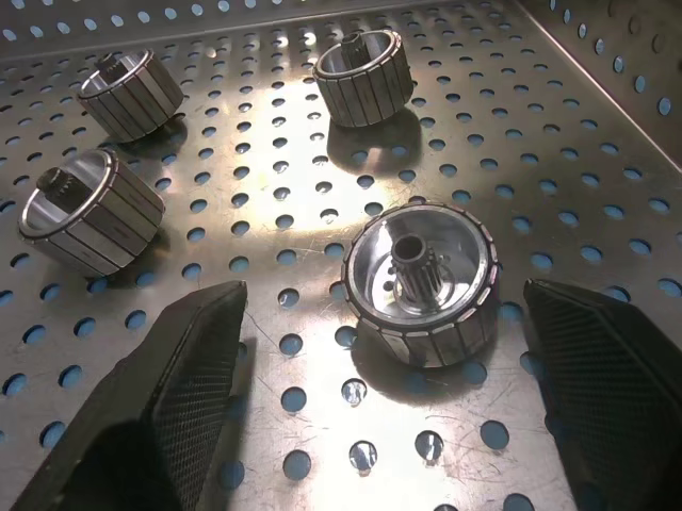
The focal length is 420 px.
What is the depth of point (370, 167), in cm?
15.0
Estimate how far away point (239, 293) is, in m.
0.102
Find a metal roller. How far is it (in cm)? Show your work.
Pixel: (91, 215)
Endpoints: (44, 172), (132, 258)
Span in the image = √((132 − 44)² + (258 − 172)²) = 123 px
Actual span ≈ 3.5 cm
Depth = focal length × actual span / span in the image = 420 × 3.5 / 123 = 12.0 cm
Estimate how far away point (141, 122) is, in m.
0.170
